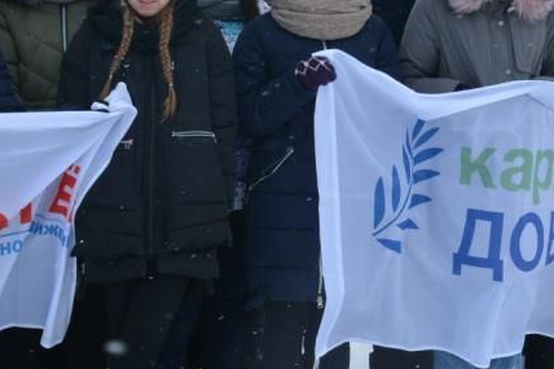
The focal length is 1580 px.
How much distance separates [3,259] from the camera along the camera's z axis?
17.6 feet

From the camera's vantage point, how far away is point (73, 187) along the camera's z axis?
532 centimetres

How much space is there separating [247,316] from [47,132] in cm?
119

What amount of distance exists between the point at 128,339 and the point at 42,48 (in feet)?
3.62

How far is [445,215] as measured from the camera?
5500 millimetres

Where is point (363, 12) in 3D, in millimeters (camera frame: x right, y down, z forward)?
(300, -601, 5486)

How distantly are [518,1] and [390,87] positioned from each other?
0.61m

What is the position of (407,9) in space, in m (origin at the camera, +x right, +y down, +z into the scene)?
(0.51, -0.69, 6.15)

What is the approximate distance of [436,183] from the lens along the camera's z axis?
548 cm

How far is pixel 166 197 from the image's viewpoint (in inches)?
207

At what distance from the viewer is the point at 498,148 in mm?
5481

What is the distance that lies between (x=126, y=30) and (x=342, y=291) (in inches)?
44.4

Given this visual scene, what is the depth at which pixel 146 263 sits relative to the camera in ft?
17.4

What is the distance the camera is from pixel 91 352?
18.4 feet

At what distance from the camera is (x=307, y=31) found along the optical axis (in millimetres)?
5437

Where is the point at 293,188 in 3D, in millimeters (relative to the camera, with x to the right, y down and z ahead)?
(56, 13, 5485)

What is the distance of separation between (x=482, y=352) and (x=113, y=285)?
1.29m

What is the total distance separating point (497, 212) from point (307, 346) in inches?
32.9
